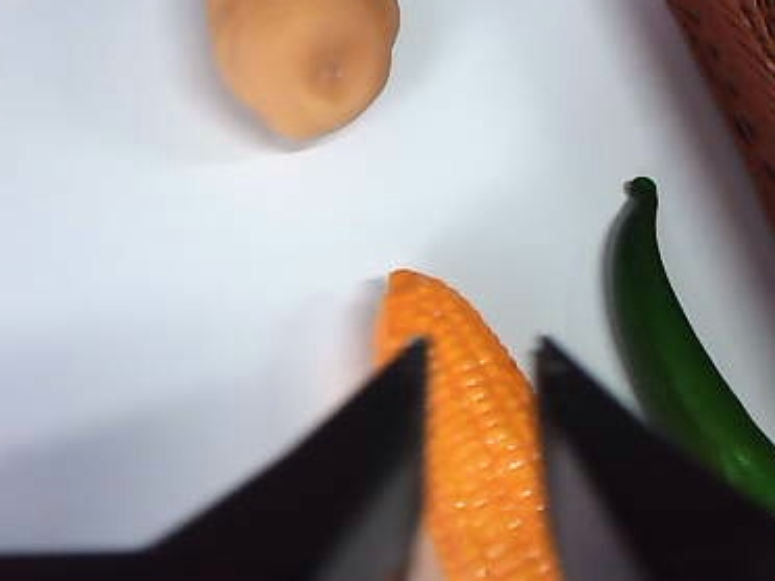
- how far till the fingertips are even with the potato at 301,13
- 18.3 cm
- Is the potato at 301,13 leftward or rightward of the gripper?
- left
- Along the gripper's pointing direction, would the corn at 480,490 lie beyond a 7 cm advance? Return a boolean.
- true
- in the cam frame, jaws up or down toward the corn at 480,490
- down
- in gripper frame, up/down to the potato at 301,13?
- up by 1.6 cm
